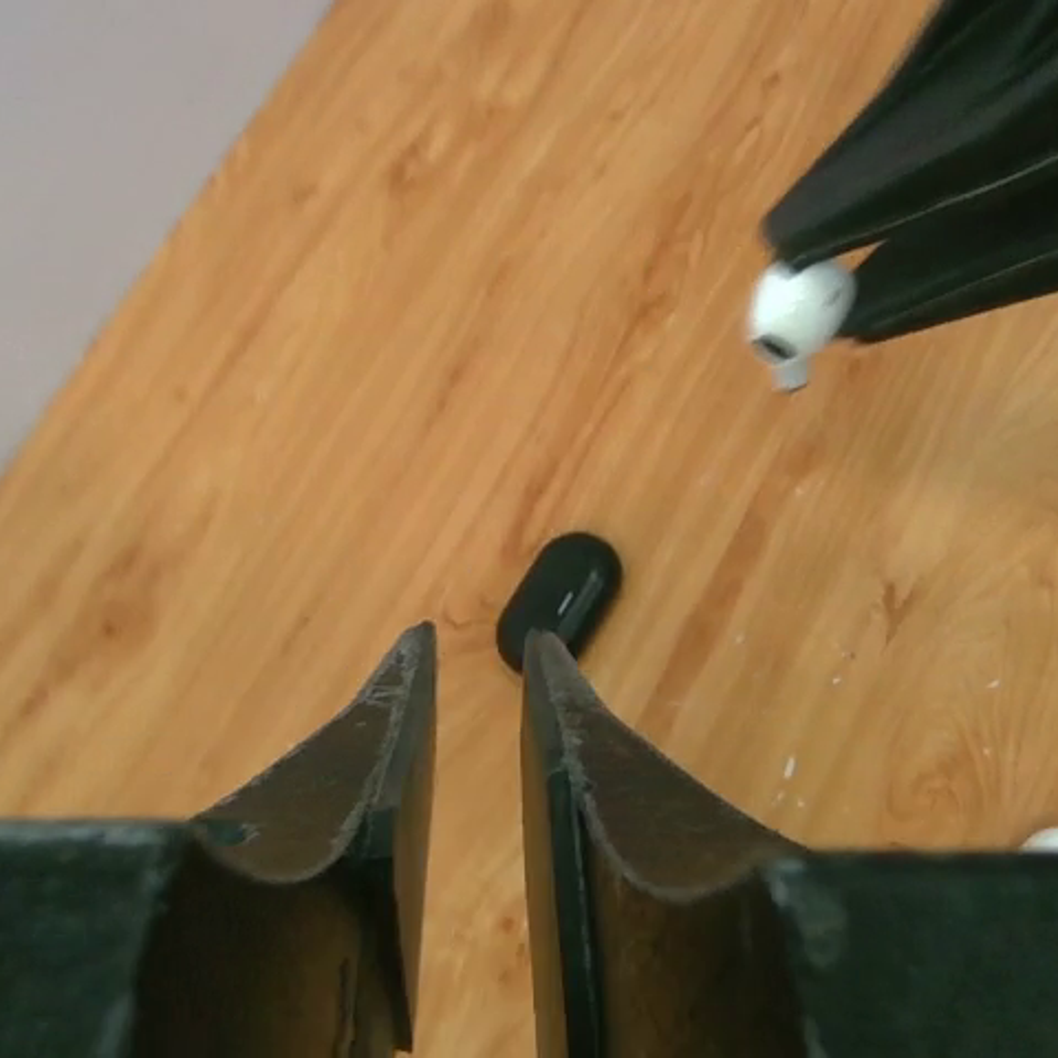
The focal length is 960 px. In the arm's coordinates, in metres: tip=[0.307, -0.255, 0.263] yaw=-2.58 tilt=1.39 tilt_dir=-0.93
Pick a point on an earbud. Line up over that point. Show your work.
Earbud: at (799, 298)
Where the gripper would land: (754, 870)
Error right in the image ≈ 0.056 m
Error up in the image ≈ 0.045 m
Image right, in the arm's axes = (cos(yaw), sin(yaw)) = (cos(-2.58), sin(-2.58)) = (-0.846, -0.533)
Image up, in the arm's axes = (-sin(yaw), cos(yaw)) = (0.533, -0.846)
Move = error right · image right + error up · image up = 0.056 · (-0.846, -0.533) + 0.045 · (0.533, -0.846) = (-0.023, -0.068) m
New position = tip + move = (0.307, -0.255) + (-0.023, -0.068) = (0.284, -0.323) m
Length of the move = √((-0.023)² + (-0.068)²) = 0.072 m
Lined up before the move (within 0.02 m)? 0.072 ≥ 0.02, so no
